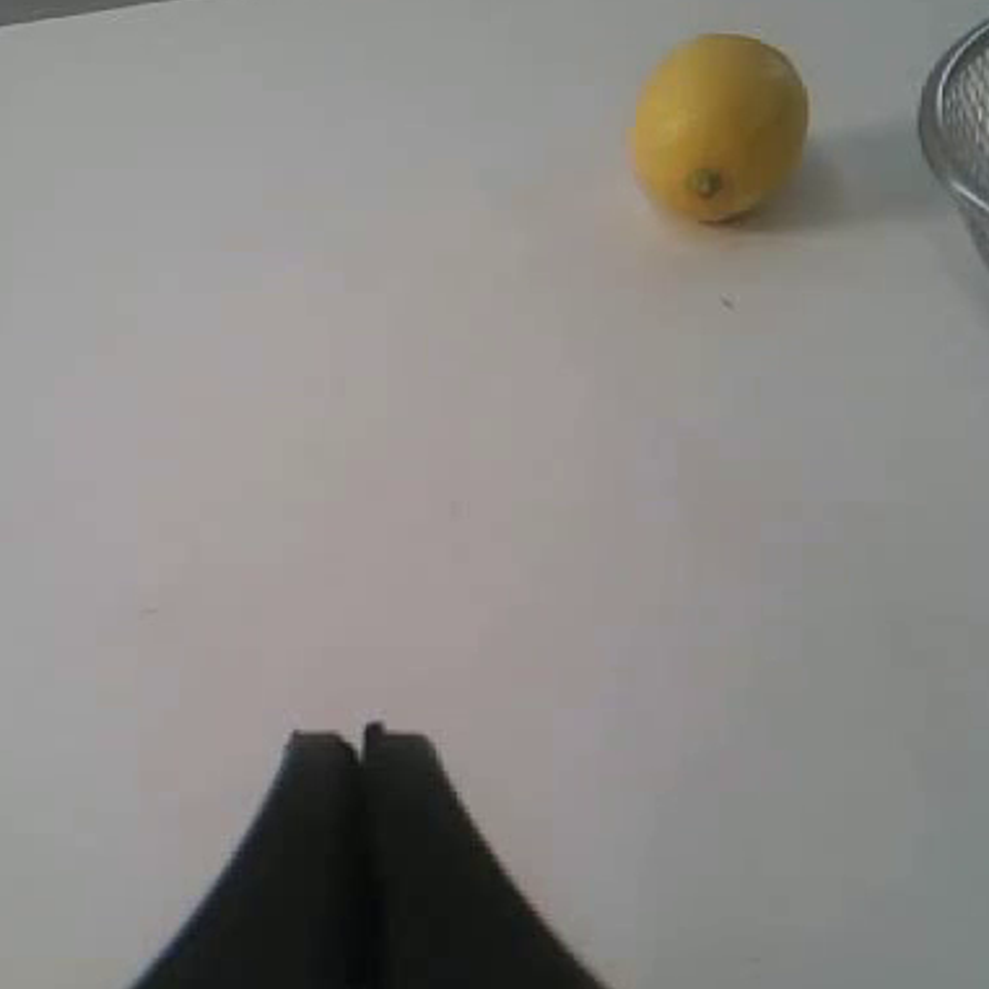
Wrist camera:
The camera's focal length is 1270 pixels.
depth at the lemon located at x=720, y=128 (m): 0.40
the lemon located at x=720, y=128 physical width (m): 0.05
